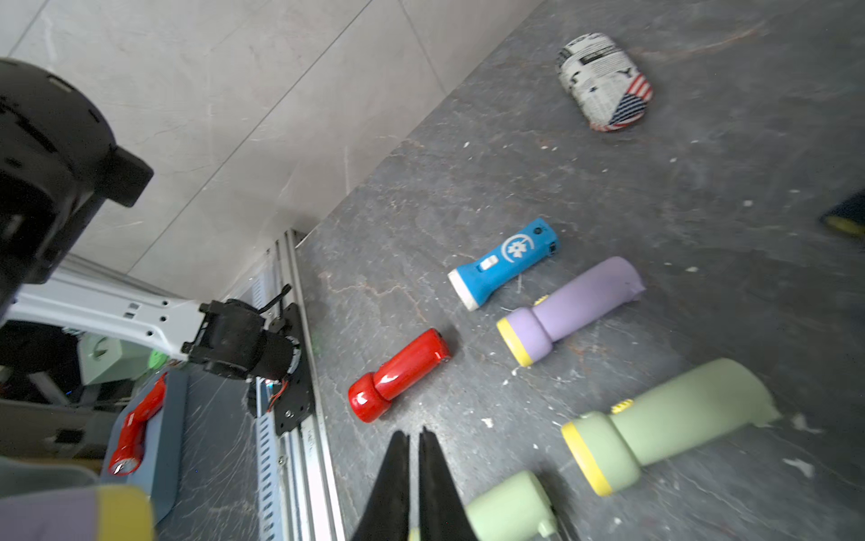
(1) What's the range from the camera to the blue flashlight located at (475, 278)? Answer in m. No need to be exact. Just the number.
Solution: 0.32
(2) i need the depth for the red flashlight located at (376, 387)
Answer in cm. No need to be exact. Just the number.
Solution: 34
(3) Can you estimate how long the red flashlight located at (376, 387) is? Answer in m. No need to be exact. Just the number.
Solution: 0.13
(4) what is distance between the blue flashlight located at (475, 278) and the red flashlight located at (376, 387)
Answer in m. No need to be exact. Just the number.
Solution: 0.16
